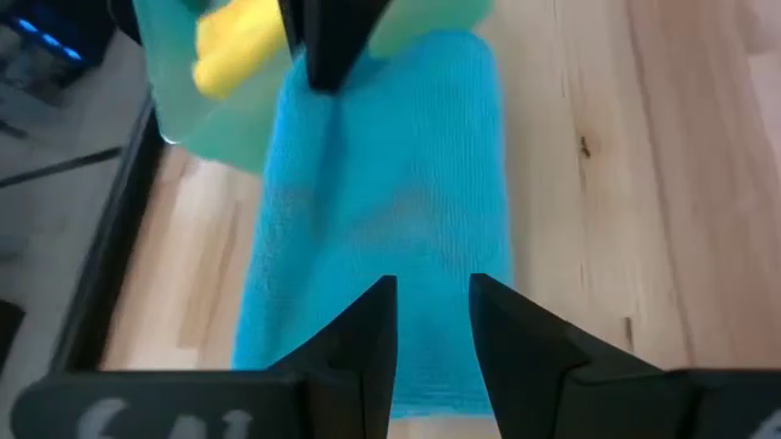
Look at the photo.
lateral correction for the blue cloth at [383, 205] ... left
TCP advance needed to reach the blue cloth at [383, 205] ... 0.036 meters
